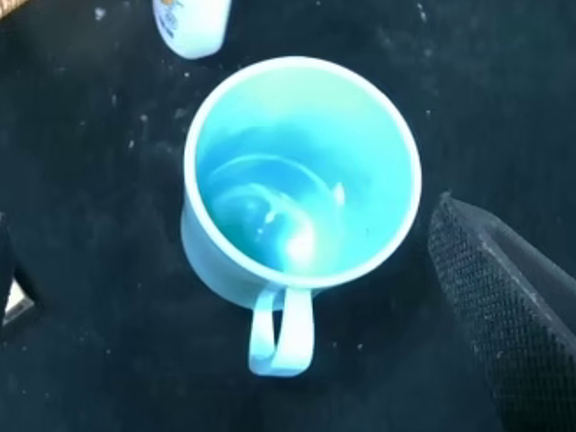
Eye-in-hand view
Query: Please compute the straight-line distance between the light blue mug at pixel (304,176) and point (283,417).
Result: 106 mm
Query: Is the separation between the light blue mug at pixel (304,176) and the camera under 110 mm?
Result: No
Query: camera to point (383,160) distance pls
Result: 209 mm
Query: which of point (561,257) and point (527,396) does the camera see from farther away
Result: Point (561,257)
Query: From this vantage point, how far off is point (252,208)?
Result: 270 mm
